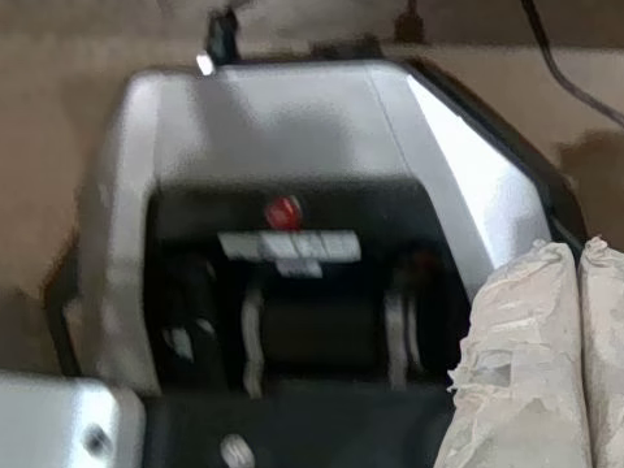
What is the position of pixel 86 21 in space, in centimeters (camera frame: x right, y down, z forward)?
(-24.0, -23.1, 103.7)

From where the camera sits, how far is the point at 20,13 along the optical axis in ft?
3.524

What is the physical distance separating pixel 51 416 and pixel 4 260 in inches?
34.58

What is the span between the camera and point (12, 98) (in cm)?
111.9

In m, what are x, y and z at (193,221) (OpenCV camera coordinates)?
(-0.108, -0.009, 0.848)

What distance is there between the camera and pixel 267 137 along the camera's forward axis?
0.779 m

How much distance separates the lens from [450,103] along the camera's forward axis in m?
0.664

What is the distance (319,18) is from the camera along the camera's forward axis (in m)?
0.915

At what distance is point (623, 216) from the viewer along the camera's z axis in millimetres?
851

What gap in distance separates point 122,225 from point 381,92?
310 mm

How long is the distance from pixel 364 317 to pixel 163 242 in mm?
208

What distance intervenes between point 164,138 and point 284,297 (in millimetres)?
182

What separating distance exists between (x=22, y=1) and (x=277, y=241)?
457 mm

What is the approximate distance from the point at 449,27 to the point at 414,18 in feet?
0.123

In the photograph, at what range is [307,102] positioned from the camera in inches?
29.14

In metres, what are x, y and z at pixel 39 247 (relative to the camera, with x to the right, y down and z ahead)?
(-0.340, 0.023, 1.185)

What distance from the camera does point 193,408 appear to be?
388mm

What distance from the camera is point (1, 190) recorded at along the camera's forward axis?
3.865 ft
